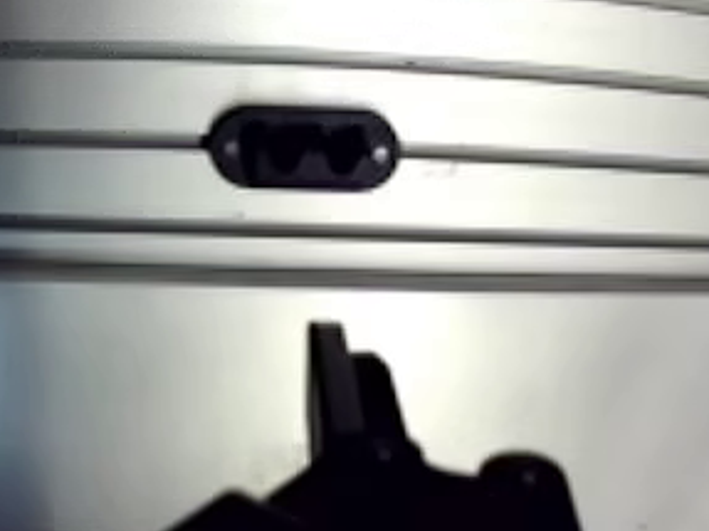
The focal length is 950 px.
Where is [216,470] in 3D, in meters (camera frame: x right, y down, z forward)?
(-0.086, 0.130, 0.586)

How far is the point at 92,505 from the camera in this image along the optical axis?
0.584m

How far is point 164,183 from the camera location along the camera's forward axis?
1.695 feet

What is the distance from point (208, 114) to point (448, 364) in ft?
0.690

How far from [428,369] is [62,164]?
24.9cm

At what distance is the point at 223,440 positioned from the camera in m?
0.576

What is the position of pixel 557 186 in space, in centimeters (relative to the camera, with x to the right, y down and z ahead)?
(12.1, -4.6, 55.5)

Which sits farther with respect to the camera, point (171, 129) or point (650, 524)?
point (650, 524)

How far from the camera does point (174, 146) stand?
1.682ft

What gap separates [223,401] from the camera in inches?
22.32

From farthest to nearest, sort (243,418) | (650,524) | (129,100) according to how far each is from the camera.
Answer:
(650,524), (243,418), (129,100)

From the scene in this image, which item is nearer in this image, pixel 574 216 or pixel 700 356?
pixel 574 216

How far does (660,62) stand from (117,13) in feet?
1.027

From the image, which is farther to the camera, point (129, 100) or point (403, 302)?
point (403, 302)

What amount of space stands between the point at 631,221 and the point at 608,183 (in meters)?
0.031

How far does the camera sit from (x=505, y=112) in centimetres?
53.1

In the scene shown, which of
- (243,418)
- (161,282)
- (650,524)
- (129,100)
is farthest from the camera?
(650,524)

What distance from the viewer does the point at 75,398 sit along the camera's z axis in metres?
0.551

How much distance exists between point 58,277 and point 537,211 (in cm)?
28.2

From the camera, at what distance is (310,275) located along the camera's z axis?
0.547 metres

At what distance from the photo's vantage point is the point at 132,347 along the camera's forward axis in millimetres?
542

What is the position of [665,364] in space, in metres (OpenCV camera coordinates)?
(0.208, 0.066, 0.607)

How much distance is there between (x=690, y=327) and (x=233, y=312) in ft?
0.977
